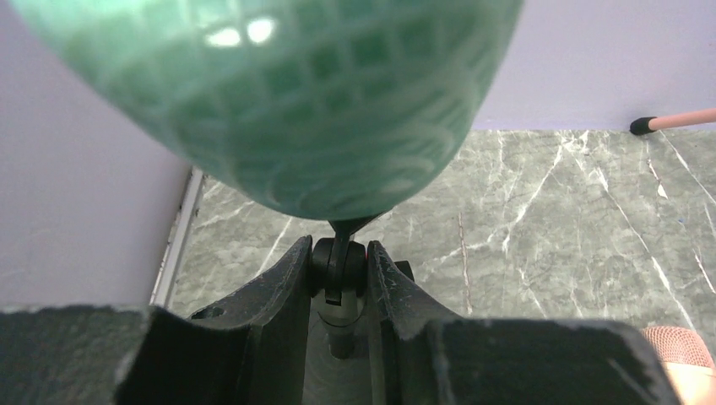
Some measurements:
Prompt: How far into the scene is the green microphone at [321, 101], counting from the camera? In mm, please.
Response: Approximately 58 mm.

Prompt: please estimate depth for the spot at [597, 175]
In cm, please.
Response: The spot at [597, 175] sits about 40.4 cm away.

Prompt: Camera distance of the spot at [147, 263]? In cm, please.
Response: Maybe 37.1 cm.

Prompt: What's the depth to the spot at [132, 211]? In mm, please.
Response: The spot at [132, 211] sits about 350 mm away.

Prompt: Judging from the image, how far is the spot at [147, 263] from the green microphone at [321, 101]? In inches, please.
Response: About 15.1 in, straight-line.

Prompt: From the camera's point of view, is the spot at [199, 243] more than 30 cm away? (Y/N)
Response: Y

